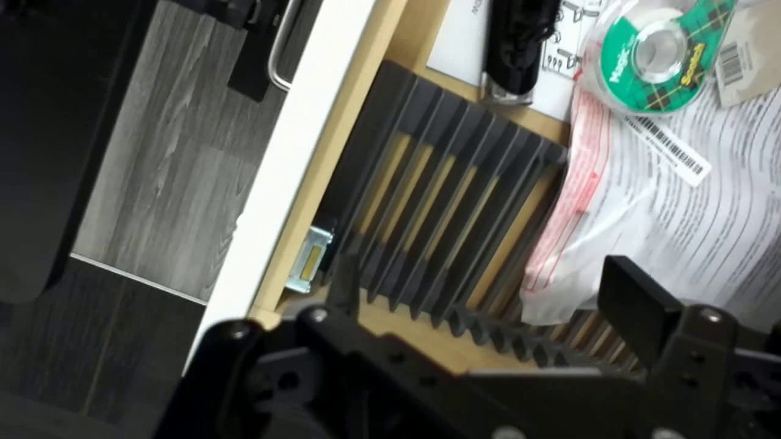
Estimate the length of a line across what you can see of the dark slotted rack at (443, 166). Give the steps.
Actual size ≈ 14.8 cm
Edge pixels: (456, 334), (543, 138)
Size in the image = √((543 - 456)² + (334 - 138)²) = 214 px
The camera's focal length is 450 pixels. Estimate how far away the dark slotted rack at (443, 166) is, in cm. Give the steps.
Depth = focal length · actual size / size in the image = 450 · 14.8 / 214 = 31.1 cm
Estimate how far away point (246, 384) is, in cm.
9.1
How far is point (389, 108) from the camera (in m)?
0.280
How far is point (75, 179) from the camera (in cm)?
23.5
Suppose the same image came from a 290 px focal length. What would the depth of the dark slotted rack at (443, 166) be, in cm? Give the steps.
Depth = focal length · actual size / size in the image = 290 · 14.8 / 214 = 20.1 cm
